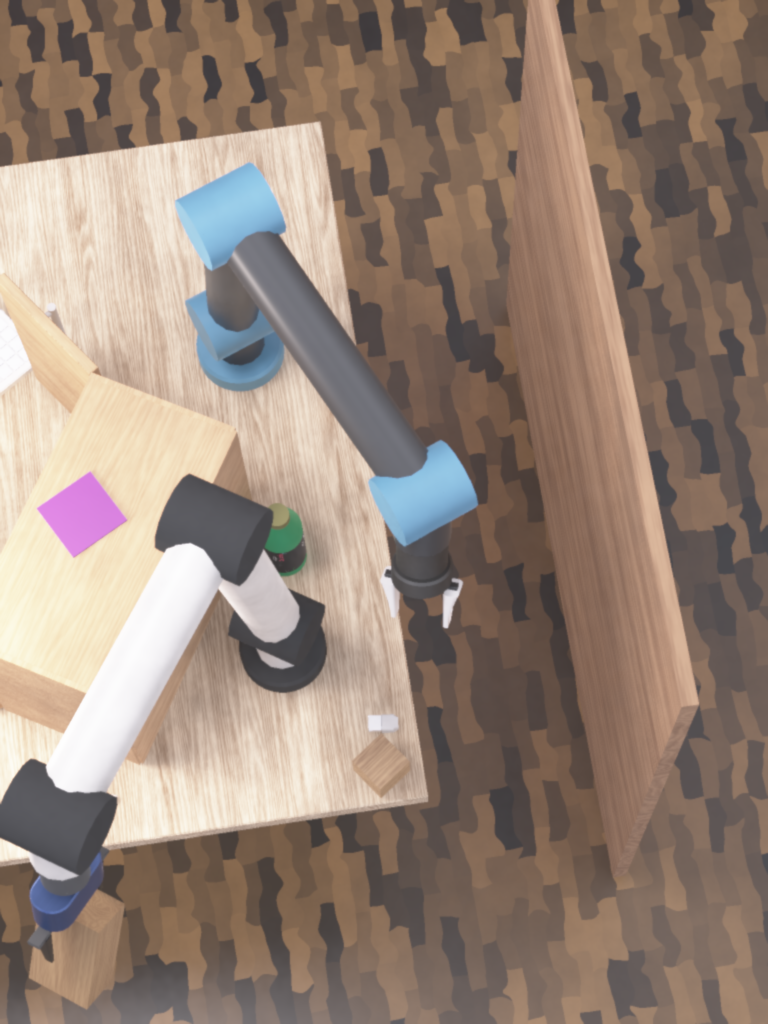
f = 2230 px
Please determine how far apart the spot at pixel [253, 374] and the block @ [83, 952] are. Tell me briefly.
Around 88 cm.

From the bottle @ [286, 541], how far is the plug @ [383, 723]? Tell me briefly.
26 cm

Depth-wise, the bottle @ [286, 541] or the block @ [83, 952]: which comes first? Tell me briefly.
The block, it seems.

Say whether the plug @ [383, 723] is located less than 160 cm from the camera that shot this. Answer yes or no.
No

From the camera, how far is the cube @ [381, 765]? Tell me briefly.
Roughly 272 cm.

